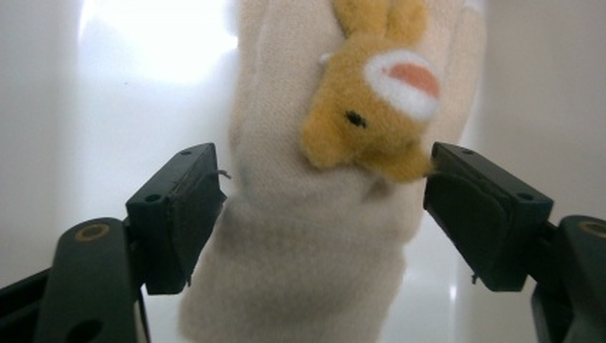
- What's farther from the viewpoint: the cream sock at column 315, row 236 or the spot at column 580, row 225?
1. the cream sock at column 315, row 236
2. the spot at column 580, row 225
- 1
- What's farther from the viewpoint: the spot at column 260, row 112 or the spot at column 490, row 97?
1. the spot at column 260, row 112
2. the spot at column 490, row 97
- 2
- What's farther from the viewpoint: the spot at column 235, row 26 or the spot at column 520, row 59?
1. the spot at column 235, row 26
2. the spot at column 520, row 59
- 2
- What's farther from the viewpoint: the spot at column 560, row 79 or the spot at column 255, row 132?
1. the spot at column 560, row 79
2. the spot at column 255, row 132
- 1
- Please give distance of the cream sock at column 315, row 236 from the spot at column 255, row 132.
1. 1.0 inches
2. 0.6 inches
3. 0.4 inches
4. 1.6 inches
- 4
